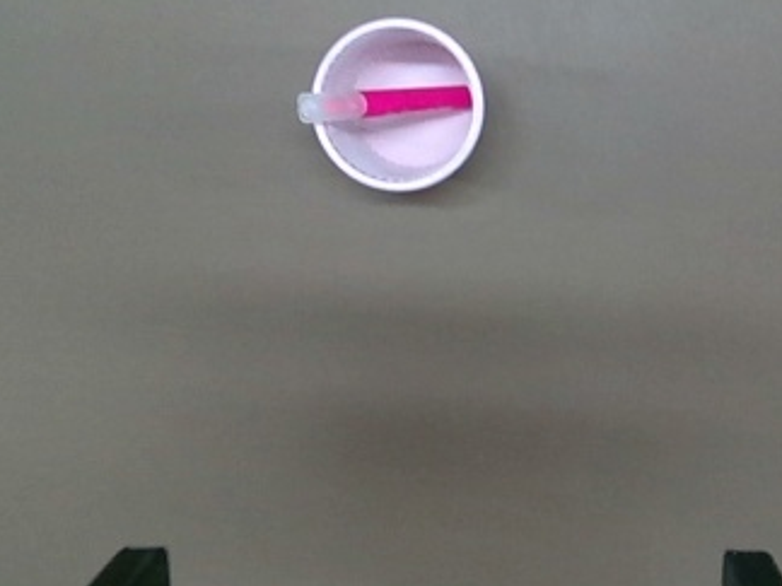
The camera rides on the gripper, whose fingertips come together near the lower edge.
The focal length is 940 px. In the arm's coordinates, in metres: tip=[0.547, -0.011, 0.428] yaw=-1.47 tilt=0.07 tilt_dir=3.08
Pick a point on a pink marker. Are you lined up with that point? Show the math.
Pink marker: at (360, 104)
Going straight down, the gripper lands at: (501, 208)
Gap right in the picture ≈ -0.079 m
Gap up in the picture ≈ 0.068 m
Picture right, in the arm's axes = (cos(yaw), sin(yaw)) = (cos(-1.47), sin(-1.47)) = (0.101, -0.995)
Picture up, in the arm's axes = (-sin(yaw), cos(yaw)) = (0.995, 0.101)
Move = gap right × picture right + gap up × picture up = -0.079 × (0.101, -0.995) + 0.068 × (0.995, 0.101) = (0.060, 0.085) m
Target = tip + move = (0.547, -0.011) + (0.060, 0.085) = (0.607, 0.074) m
Distance to move = √(0.060² + 0.085²) = 0.104 m
Lined up (within 0.02 m)? 0.104 ≥ 0.02, so no
